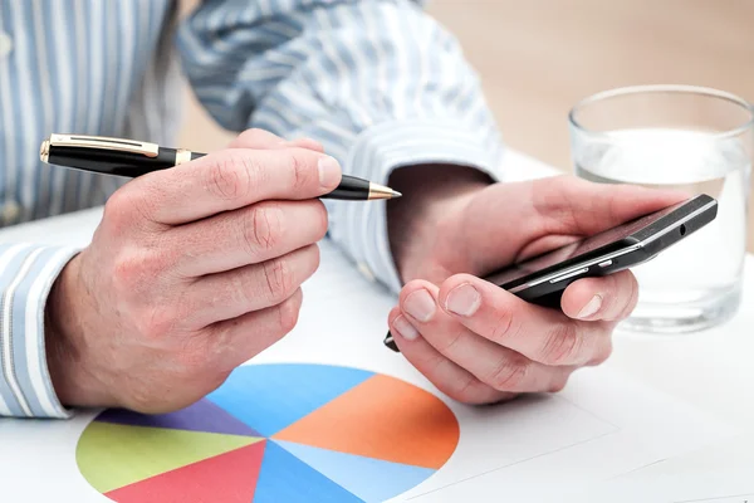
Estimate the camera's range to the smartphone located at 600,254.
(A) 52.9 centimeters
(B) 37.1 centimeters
A
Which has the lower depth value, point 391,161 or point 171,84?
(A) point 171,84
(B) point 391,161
B
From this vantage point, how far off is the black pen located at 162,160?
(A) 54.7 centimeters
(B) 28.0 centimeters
A
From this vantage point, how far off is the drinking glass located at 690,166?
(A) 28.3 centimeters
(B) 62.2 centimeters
B
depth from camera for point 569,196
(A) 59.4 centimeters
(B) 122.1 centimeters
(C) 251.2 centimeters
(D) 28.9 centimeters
A
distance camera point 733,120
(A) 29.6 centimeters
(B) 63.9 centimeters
B
